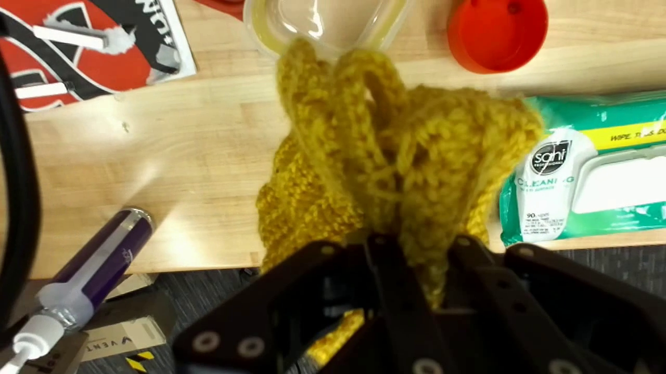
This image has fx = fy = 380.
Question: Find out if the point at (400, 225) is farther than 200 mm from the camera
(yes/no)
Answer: no

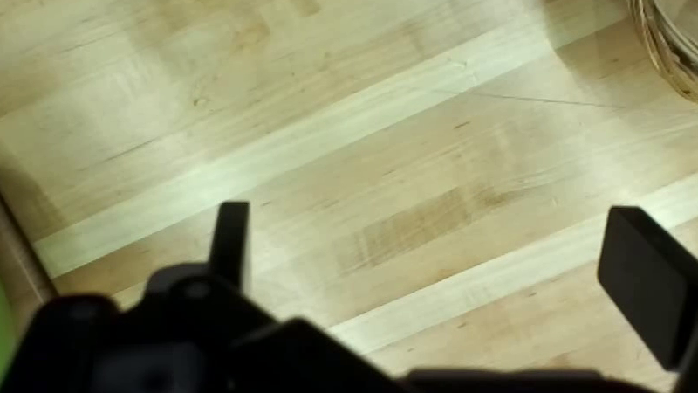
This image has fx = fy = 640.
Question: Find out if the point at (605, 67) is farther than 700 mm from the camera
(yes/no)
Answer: no

